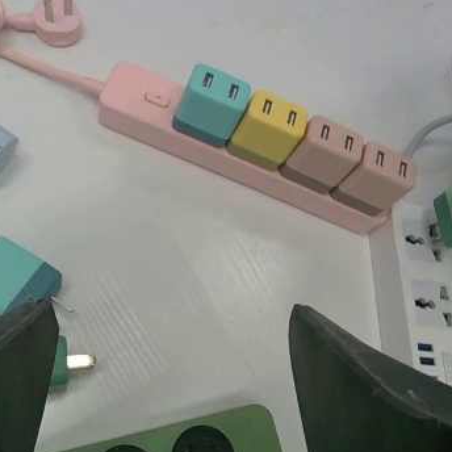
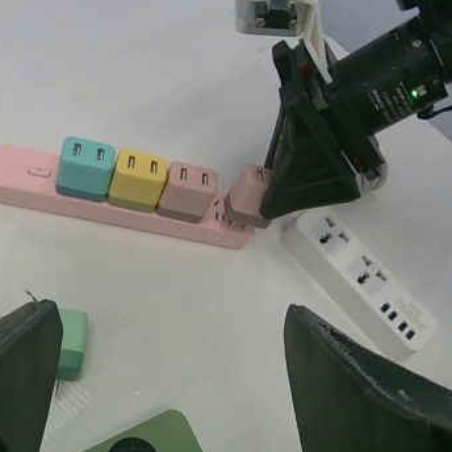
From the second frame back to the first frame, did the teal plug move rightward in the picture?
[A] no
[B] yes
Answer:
[B]
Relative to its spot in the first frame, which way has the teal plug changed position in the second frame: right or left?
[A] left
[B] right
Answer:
[A]
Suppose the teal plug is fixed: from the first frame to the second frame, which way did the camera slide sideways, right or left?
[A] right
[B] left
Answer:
[A]
